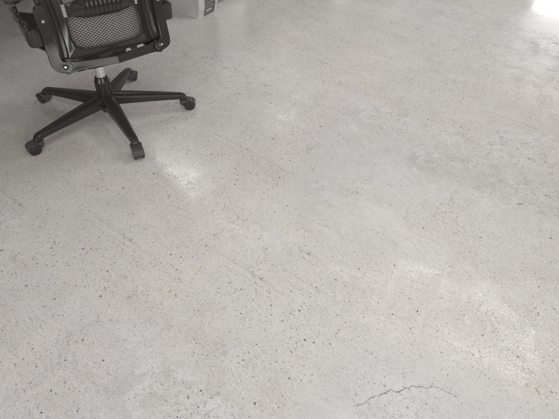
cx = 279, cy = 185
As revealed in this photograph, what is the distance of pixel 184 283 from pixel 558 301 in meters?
1.23

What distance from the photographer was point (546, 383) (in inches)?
53.9

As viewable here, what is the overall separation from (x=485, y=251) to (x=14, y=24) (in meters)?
3.13

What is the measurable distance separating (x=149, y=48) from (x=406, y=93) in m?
1.39

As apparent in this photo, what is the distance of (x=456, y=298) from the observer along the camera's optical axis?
159cm

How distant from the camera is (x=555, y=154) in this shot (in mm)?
2229

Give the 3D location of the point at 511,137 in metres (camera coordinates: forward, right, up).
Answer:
(2.33, 1.12, 0.23)

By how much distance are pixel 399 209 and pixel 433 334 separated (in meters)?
0.56

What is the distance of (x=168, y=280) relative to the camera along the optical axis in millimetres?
1607

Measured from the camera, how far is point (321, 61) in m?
2.88

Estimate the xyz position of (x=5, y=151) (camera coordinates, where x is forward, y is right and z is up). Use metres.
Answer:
(2.11, -1.20, 0.14)

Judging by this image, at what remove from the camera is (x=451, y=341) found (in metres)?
1.46

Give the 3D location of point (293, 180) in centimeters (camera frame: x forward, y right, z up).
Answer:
(203, 6, 2)

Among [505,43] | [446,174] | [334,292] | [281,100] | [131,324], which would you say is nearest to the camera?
[131,324]

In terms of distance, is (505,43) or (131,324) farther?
(505,43)

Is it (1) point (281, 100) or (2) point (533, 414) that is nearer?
(2) point (533, 414)

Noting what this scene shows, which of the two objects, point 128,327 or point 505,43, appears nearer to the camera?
point 128,327

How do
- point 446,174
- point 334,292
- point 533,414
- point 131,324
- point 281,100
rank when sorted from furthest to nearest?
1. point 281,100
2. point 446,174
3. point 334,292
4. point 131,324
5. point 533,414

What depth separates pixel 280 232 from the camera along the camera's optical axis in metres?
1.79

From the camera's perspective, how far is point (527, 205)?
195 centimetres

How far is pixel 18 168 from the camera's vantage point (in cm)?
203

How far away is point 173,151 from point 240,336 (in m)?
0.99

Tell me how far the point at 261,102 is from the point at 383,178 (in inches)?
31.4
